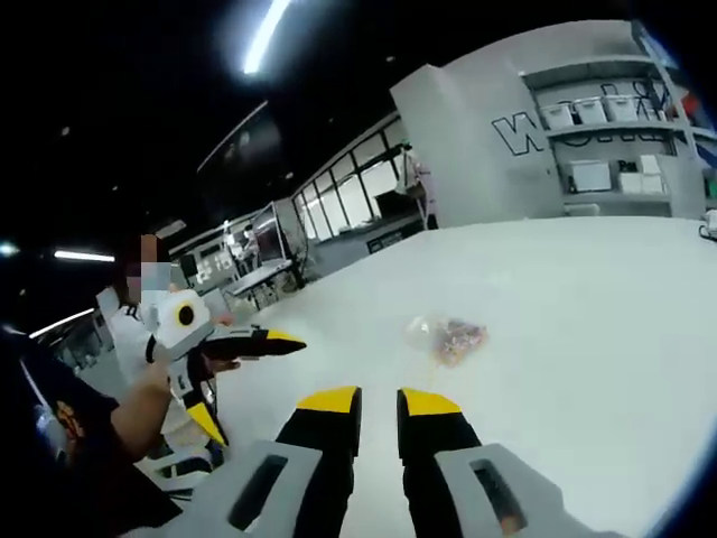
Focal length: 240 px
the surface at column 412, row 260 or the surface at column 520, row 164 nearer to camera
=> The surface at column 412, row 260.
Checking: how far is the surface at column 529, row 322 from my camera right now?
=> About 28.8cm.
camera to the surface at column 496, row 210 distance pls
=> About 236.6cm.
